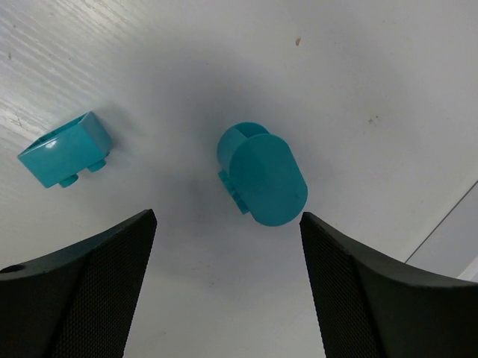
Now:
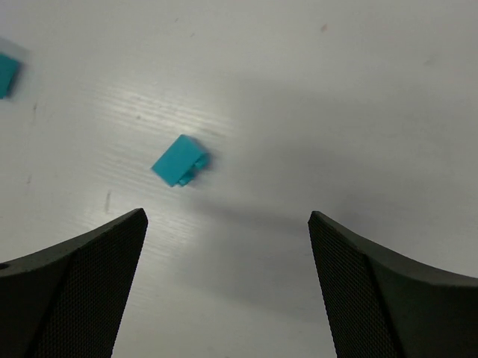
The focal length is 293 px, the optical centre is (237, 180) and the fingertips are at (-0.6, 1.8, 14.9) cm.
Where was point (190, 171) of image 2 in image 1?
[77, 175]
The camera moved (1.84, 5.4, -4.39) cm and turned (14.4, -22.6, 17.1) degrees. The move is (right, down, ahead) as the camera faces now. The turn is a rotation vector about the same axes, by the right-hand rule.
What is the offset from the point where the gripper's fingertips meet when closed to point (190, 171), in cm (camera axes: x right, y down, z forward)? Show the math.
In image 1: (77, 175)
Lens distortion: small
Without the rotation = (77, 175) rotated by (-14.4, 22.6, -17.1) degrees = (217, 274)
Parallax in y = 274 - 171 = 103 px
Pixels from centre = 274 - 180 = 94 px
Depth = (focal length * move down - pixels from centre * move ahead) / parallax = (293 * 5.4 - 94 * (-4.39)) / 103 = (1582.2 - (-412.66)) / 103 = 1994.86 / 103 = 19.4 cm
Right of the camera = (x - centre x) * depth / focal length = (190 - 237) * 19.4 / 293 = -3.1 cm
Down from the camera = (y - centre y) * depth / focal length = (171 - 180) * 19.4 / 293 = -0.6 cm
Offset = (right, down, depth) - fingertips = (-3.1, -0.6, 19.4) - (-0.6, 1.8, 14.9) = (-2.5, -2.4, 4.5) cm
Between the fingers? no
